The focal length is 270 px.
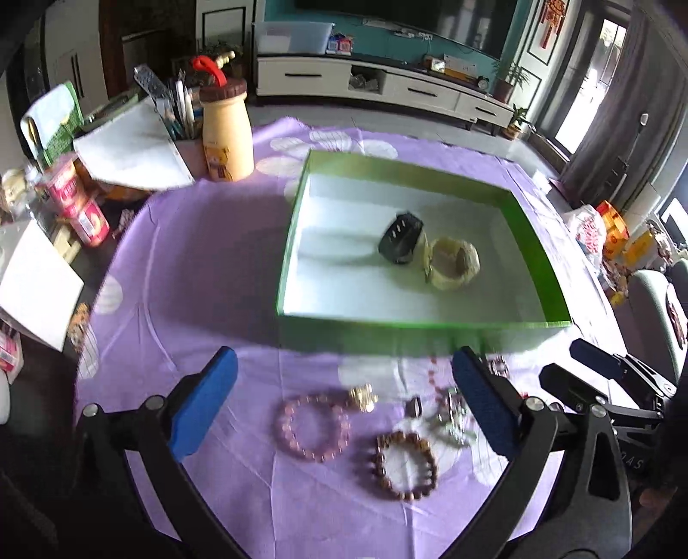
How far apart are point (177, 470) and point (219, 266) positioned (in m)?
0.239

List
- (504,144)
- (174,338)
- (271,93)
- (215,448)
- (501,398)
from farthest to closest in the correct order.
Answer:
1. (504,144)
2. (271,93)
3. (174,338)
4. (215,448)
5. (501,398)

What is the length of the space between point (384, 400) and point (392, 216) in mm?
224

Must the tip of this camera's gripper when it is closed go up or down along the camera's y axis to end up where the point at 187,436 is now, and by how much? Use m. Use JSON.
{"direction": "down", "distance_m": 0.017}

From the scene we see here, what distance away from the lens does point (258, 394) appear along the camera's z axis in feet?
0.628

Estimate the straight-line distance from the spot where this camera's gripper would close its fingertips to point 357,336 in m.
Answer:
0.054

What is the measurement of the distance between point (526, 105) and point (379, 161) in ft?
9.027

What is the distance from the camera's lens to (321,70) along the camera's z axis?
1.329 meters

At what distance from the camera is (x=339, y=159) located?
28.6 centimetres

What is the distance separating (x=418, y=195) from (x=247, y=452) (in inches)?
13.30

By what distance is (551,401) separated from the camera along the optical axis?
209 mm

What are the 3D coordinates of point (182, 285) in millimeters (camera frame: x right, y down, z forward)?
(-165, 13, 235)

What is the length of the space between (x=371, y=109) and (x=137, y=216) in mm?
1847

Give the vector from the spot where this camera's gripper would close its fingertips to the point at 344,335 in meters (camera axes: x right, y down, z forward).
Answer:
(0.001, 0.010, 0.053)

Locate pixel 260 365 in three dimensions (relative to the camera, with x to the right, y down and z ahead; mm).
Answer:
(-70, 78, 206)

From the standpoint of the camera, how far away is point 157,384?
0.575ft

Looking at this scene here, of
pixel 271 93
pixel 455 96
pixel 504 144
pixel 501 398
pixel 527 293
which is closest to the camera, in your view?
pixel 501 398

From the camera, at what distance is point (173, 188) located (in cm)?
31.2

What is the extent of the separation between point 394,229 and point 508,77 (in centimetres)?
256.9

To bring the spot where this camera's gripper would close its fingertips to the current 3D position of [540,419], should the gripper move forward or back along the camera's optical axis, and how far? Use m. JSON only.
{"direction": "back", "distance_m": 0.077}

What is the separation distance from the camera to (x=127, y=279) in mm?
224

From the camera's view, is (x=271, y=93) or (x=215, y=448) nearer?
(x=215, y=448)

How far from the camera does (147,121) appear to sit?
262mm

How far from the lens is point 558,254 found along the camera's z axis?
1.189 ft

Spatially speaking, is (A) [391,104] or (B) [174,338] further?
(A) [391,104]

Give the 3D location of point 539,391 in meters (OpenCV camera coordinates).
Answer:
(0.224, 0.136, 0.218)

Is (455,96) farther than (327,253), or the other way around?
(455,96)
